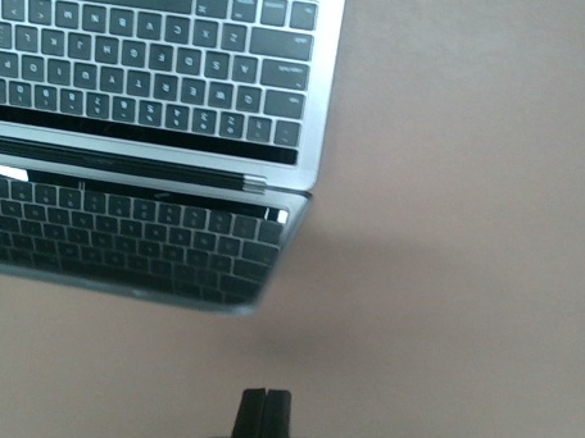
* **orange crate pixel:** not found
